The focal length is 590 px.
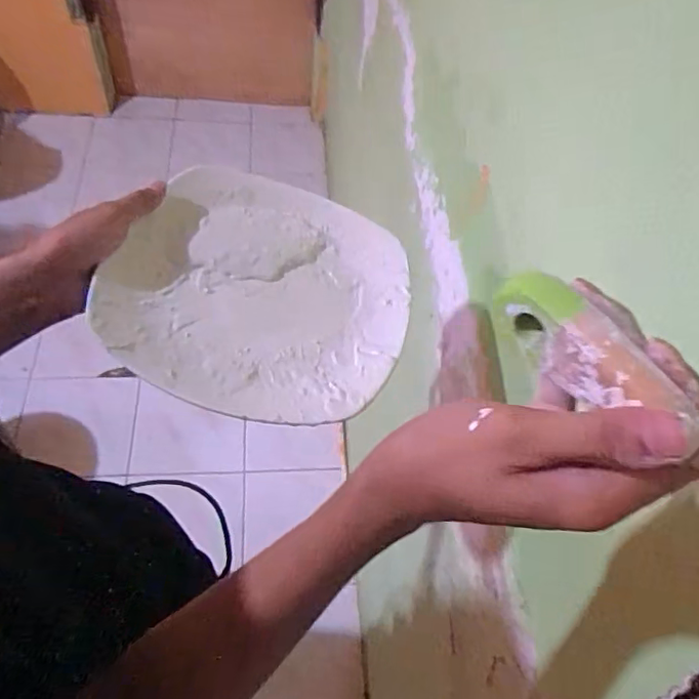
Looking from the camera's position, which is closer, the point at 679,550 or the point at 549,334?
the point at 549,334

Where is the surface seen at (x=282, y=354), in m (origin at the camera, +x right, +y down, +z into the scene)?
(-0.051, 0.004, 0.451)

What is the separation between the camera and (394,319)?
48.6cm

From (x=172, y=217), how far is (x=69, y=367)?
1.337 m

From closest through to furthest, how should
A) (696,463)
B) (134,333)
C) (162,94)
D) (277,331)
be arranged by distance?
(696,463) < (134,333) < (277,331) < (162,94)

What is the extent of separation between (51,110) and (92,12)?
42.7 centimetres

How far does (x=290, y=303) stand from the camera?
48.7 centimetres

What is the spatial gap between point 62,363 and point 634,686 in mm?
1622

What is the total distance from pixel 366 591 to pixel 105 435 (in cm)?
99.7

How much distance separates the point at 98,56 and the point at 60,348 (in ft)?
4.104

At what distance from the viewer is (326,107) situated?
2.398 m

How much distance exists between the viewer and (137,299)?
440mm

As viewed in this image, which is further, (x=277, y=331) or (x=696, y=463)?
(x=277, y=331)

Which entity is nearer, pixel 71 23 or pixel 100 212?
pixel 100 212

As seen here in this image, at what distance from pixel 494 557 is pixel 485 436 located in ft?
1.351

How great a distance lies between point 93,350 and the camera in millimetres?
1663

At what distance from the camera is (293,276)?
1.634 ft

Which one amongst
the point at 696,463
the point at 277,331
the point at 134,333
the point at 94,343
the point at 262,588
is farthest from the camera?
the point at 94,343

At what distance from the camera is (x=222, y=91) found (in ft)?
7.816

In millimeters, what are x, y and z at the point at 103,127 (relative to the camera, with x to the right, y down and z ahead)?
(-977, -879, 2340)

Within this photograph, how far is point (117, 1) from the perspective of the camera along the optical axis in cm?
213.3

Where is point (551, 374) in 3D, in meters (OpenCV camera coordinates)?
(0.079, 0.010, 0.229)

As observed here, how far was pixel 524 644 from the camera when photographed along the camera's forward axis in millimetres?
518
